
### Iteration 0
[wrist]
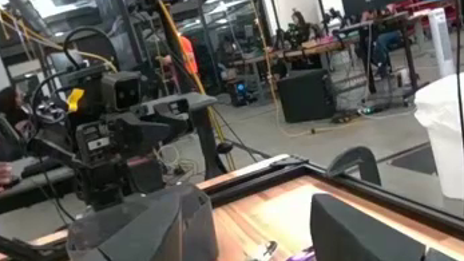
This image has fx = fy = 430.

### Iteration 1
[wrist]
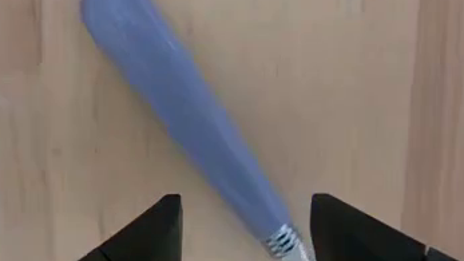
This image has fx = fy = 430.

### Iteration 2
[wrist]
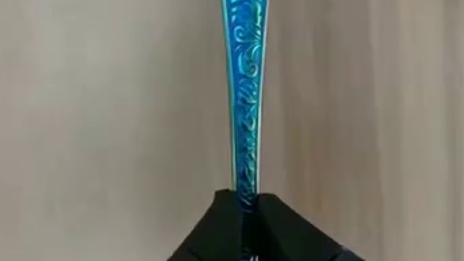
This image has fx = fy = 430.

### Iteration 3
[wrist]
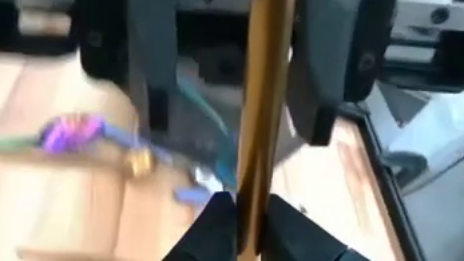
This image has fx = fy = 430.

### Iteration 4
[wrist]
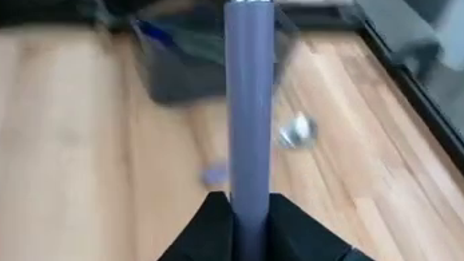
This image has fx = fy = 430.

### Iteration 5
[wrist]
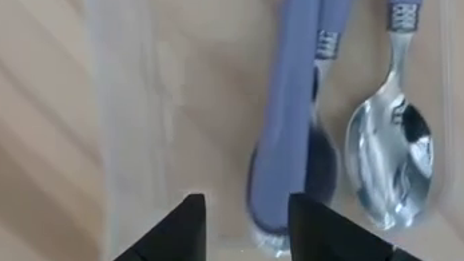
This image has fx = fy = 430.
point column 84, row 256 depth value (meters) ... 0.2
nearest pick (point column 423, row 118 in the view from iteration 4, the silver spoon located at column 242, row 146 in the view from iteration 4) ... silver spoon located at column 242, row 146 in the view from iteration 4
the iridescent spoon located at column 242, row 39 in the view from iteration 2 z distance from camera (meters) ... 0.1
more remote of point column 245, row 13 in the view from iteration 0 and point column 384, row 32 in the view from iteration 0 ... point column 245, row 13 in the view from iteration 0
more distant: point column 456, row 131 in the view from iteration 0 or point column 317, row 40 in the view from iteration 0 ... point column 317, row 40 in the view from iteration 0
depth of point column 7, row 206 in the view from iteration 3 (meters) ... 0.4
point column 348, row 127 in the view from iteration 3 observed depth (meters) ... 0.8
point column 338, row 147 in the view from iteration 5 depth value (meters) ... 0.2
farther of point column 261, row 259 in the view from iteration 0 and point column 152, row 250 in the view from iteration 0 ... point column 261, row 259 in the view from iteration 0
